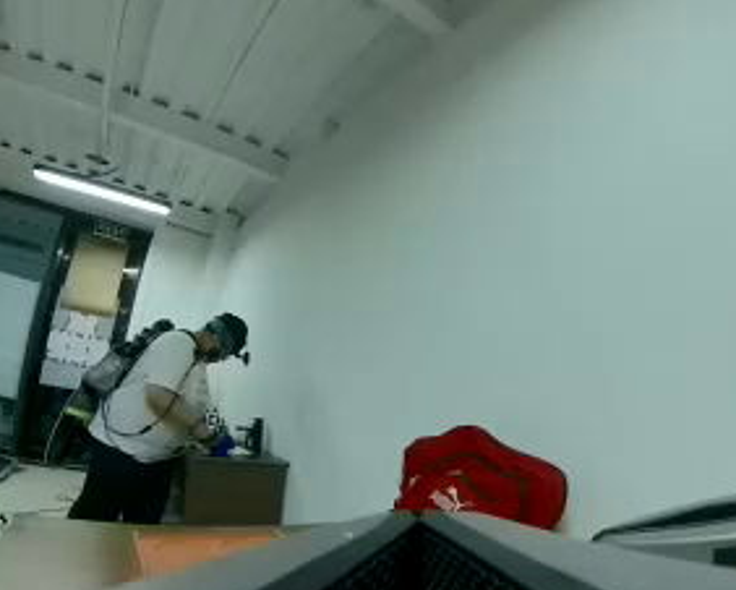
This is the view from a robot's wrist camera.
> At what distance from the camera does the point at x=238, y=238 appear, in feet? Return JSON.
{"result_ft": 13}
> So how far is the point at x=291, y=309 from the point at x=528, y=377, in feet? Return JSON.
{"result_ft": 5}
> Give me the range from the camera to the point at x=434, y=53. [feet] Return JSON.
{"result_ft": 6}
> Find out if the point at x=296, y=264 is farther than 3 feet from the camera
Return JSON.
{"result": true}
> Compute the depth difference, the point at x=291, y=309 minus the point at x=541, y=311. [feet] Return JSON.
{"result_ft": 4}
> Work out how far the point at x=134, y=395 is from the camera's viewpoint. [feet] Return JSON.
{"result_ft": 5}
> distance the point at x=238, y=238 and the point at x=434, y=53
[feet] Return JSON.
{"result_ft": 9}
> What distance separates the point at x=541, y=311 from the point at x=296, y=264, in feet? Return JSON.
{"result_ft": 6}
